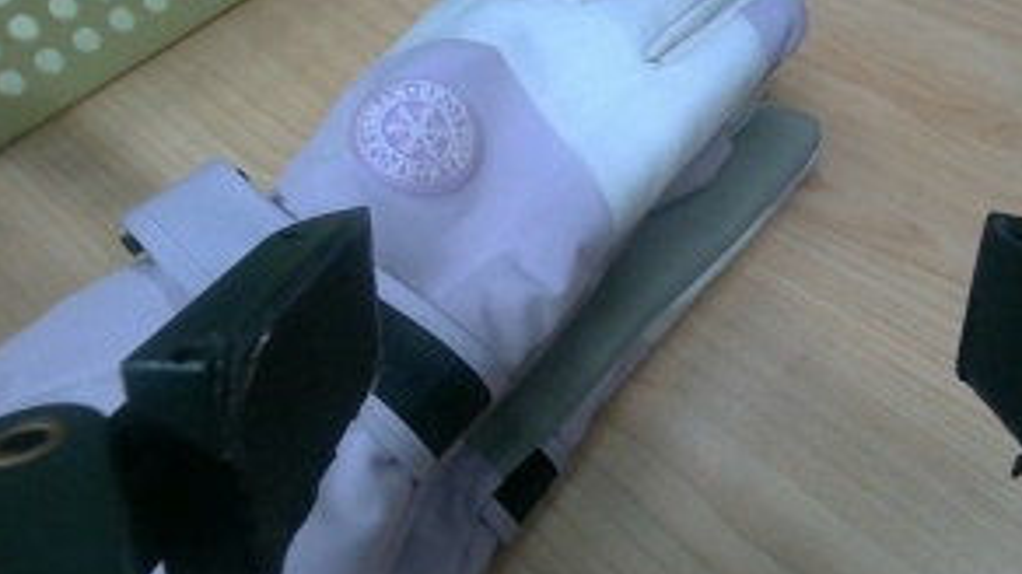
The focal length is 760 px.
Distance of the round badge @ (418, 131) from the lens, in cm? About 17.7 cm
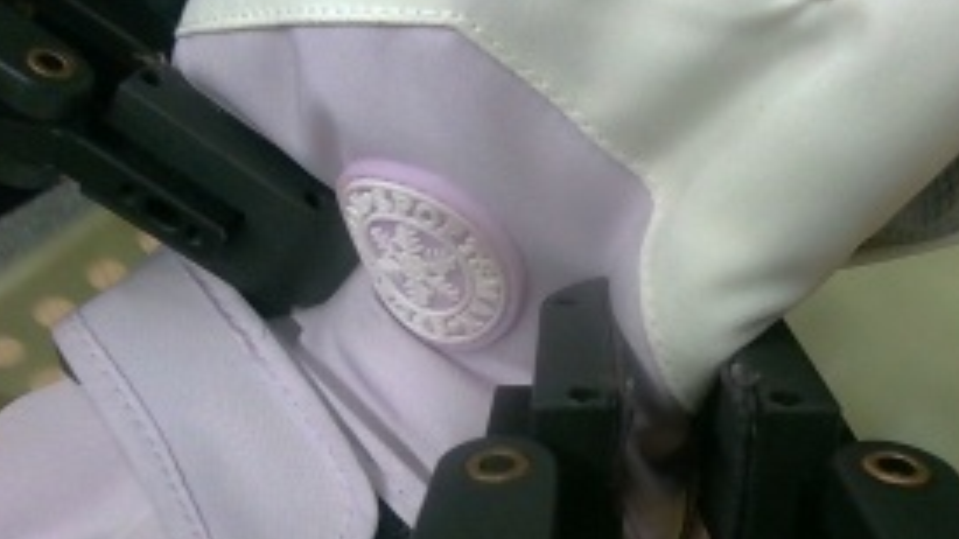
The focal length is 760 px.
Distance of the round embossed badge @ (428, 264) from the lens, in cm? About 9.6 cm
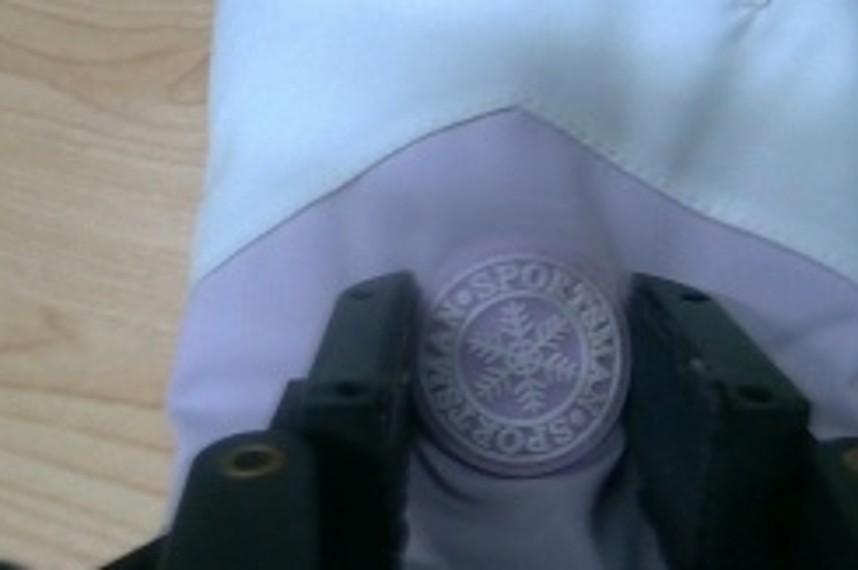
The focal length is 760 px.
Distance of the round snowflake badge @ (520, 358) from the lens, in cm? About 9.1 cm
